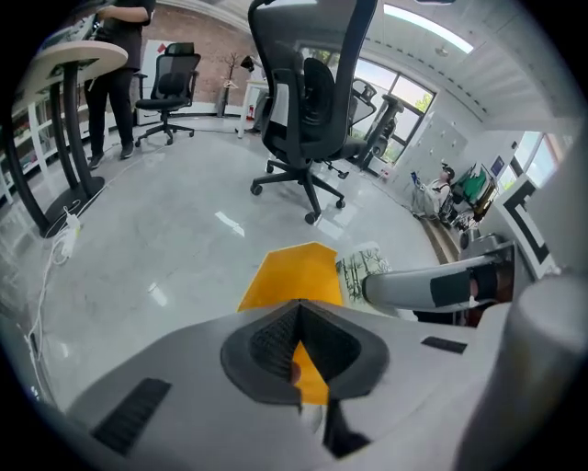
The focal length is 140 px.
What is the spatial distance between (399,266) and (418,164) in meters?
2.740

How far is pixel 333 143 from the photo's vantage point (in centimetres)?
44.3

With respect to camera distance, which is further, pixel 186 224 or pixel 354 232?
pixel 354 232

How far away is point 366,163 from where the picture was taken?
106.19 inches

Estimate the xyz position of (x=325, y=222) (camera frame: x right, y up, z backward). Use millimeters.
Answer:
(178, 67, -818)

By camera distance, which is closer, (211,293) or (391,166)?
(211,293)

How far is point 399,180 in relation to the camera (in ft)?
8.172

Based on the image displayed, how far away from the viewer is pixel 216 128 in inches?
65.73

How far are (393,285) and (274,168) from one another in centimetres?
116.3

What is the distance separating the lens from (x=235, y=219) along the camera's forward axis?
0.593m

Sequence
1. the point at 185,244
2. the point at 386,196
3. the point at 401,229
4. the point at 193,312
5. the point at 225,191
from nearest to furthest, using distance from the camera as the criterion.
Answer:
the point at 193,312, the point at 185,244, the point at 225,191, the point at 401,229, the point at 386,196

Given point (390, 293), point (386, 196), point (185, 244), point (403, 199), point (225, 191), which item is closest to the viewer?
point (390, 293)

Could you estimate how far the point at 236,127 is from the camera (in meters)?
2.021

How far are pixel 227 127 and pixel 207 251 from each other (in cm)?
247.1

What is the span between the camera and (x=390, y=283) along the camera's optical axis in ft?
0.280

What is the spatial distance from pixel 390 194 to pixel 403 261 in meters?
1.812

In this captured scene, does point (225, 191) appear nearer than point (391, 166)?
Yes

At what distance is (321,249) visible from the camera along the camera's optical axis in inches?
9.78

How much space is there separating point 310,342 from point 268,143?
2.341ft

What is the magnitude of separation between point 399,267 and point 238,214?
1.012 metres

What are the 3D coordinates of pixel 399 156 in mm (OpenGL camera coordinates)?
(2490, 1851, -2645)

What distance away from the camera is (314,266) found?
26.7cm

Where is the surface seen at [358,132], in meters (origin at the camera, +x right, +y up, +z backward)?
(1.492, 2.393, -2.714)
